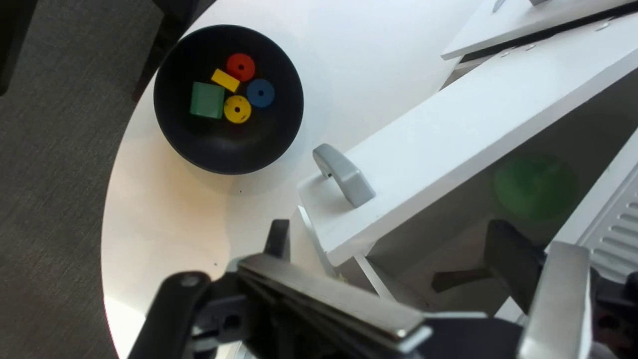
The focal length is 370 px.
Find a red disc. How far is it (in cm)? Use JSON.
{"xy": [248, 73], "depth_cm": 46.4}
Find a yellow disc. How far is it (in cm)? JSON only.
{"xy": [243, 115], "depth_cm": 47.6}
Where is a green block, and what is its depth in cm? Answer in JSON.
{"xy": [206, 100], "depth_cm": 44.8}
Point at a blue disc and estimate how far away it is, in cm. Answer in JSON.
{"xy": [267, 97], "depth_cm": 47.5}
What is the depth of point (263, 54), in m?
0.442
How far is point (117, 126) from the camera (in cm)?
112.5
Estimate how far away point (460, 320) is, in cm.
9.5
